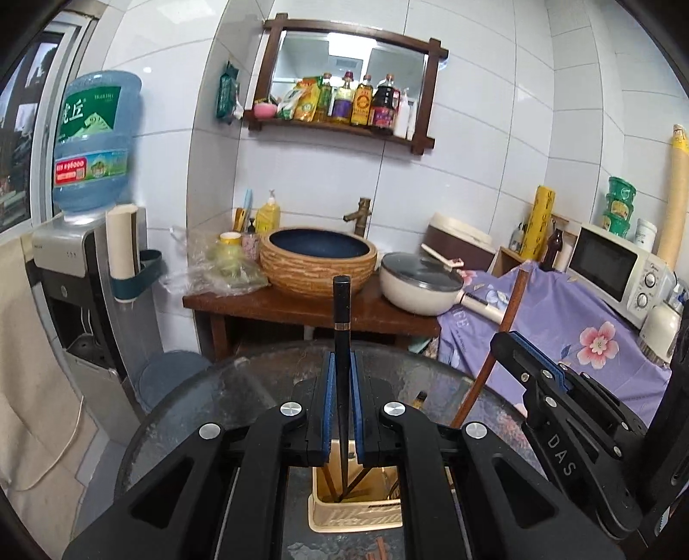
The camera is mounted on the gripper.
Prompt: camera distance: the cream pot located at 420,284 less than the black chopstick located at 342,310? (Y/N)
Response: N

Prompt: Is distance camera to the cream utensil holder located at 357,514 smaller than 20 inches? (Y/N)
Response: Y

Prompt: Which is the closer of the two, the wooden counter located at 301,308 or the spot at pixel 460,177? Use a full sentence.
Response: In this photo, of the wooden counter located at 301,308 and the spot at pixel 460,177, the one closer to the camera is the wooden counter located at 301,308.

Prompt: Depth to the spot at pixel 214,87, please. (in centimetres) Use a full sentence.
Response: The spot at pixel 214,87 appears at a camera distance of 54.8 centimetres.

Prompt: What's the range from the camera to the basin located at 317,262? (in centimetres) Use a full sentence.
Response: Seen from the camera, the basin located at 317,262 lies at a depth of 70.2 centimetres.

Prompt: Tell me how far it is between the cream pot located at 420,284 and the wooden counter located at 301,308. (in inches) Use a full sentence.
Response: The cream pot located at 420,284 and the wooden counter located at 301,308 sit about 13.6 inches from each other.

